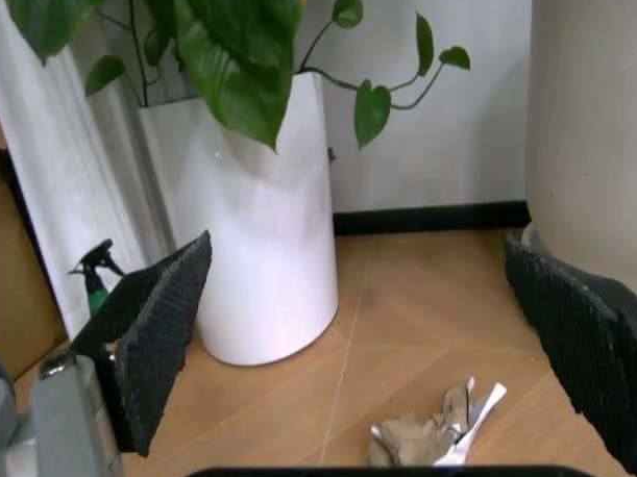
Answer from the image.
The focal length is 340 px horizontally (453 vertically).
**camera to pixel (568, 452) distance pls**
Approximately 18.6 inches

**camera to pixel (464, 218) distance pls**
Approximately 40.6 inches

**camera to pixel (505, 405) distance pls**
Approximately 21.5 inches

**camera to pixel (231, 92) distance pls**
Approximately 18.7 inches

**camera to pixel (177, 15) distance pls**
Approximately 17.8 inches

**camera to pixel (50, 226) distance pls**
Approximately 28.9 inches

**How far does pixel (467, 120) lie from the point of view of this shot?**
Approximately 37.7 inches

